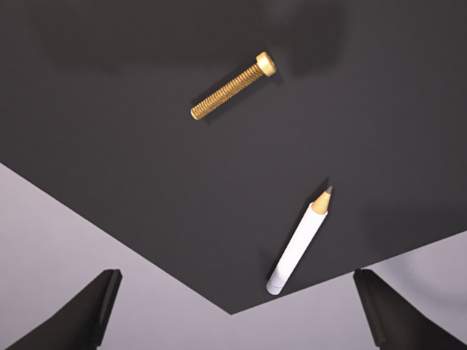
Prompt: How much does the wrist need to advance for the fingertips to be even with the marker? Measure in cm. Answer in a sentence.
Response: The approach depth from the fingertips to the marker is about 8.8cm.

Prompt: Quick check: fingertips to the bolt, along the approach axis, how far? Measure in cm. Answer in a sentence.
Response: In the pointing direction, the distance still to close between the jaws and the bolt is 9.4cm.

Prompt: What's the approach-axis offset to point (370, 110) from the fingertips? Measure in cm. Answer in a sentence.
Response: The along-axis distance from the fingertips to point (370, 110) works out to 10.2cm.

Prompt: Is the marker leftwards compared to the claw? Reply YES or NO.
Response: NO

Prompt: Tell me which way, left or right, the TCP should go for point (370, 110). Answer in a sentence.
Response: The lateral correction needed for point (370, 110) is to the right.

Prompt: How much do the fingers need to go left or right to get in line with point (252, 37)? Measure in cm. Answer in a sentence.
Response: The left/right displacement of point (252, 37) relative to the tool tip is 0.8cm to the right.

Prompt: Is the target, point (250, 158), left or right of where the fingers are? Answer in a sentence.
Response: To grasp point (250, 158), the jaws have to slide right.

